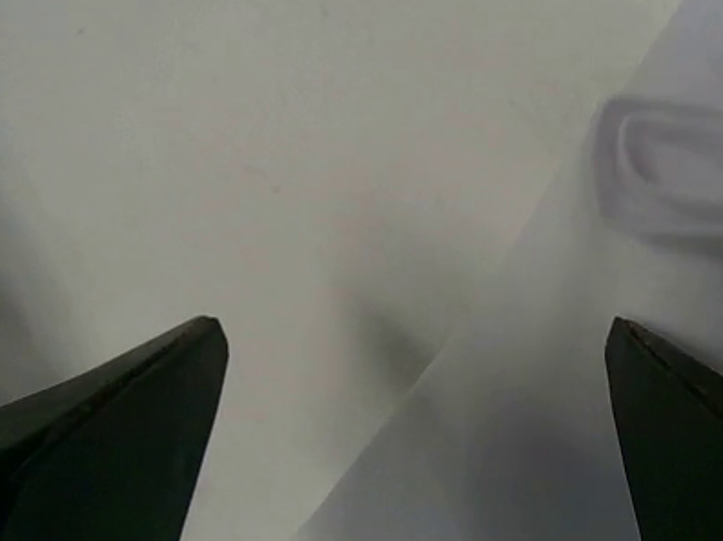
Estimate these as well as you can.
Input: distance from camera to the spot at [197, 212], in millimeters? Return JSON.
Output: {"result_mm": 244}
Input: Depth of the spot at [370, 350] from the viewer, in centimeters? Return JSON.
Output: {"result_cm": 20.7}
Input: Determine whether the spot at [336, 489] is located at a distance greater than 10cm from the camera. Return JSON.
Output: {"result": true}
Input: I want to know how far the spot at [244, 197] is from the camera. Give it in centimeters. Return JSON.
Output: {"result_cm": 23.0}
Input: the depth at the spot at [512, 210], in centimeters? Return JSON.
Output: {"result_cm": 17.4}
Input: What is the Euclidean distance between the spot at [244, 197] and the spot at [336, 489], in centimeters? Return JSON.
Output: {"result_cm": 9.5}
